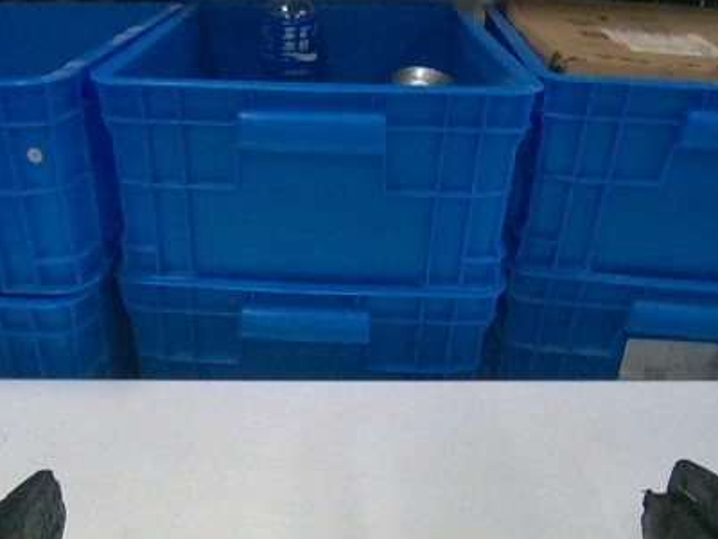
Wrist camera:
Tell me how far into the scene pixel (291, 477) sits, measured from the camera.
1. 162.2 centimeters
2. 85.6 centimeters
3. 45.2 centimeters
3
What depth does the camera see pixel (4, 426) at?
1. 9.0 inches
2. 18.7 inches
2
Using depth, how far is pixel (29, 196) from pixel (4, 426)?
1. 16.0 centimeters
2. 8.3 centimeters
1
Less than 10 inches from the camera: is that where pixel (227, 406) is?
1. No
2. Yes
1
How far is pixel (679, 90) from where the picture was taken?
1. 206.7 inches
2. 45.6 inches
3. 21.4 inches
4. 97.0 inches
3
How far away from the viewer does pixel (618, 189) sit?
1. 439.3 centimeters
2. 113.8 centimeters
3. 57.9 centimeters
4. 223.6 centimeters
3
